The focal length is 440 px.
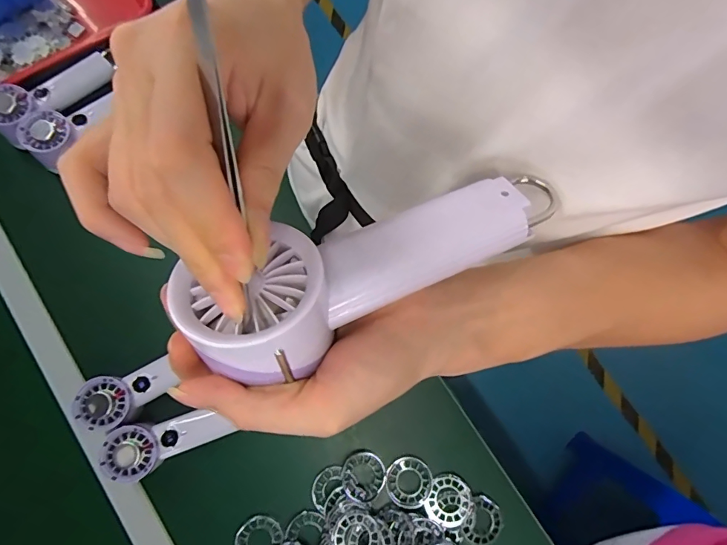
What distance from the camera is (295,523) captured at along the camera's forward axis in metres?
0.557

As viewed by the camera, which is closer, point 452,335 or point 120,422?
point 452,335

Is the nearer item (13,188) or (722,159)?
(722,159)

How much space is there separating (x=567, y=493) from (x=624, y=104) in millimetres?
1311

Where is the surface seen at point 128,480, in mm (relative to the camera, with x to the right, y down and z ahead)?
(-272, 241, 506)

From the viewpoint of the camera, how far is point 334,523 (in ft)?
1.753

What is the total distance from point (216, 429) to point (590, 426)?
3.937 ft

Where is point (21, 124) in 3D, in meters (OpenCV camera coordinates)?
(-0.451, -0.194, 0.576)

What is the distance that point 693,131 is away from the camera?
0.576 feet

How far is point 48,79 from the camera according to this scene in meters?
0.615

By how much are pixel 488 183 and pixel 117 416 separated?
51.3 cm

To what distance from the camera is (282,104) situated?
0.168 metres

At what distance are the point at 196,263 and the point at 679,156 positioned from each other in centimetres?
20.0

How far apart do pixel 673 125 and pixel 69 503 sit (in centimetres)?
121.0

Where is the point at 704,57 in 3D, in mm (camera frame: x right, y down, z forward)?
(119, -75, 155)

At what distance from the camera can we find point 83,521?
93.7cm

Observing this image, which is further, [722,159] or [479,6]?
[479,6]

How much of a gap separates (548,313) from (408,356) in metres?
0.097

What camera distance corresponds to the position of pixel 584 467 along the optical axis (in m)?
1.249

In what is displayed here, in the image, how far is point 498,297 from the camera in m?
0.239

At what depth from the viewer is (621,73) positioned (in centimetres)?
17.4

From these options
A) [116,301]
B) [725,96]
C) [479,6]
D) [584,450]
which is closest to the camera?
[725,96]

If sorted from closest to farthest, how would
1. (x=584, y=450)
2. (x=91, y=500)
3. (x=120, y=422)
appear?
(x=120, y=422), (x=91, y=500), (x=584, y=450)
